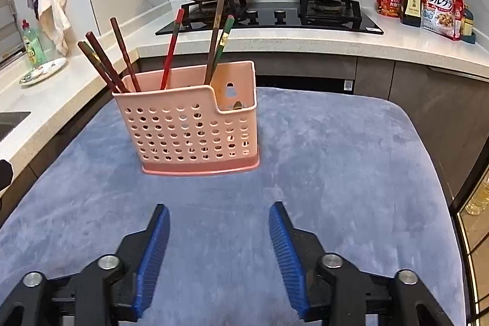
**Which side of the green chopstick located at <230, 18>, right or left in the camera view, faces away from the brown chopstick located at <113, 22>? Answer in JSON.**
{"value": "right"}

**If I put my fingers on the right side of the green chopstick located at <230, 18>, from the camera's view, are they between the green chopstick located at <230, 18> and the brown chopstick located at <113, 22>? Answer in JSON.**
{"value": "no"}

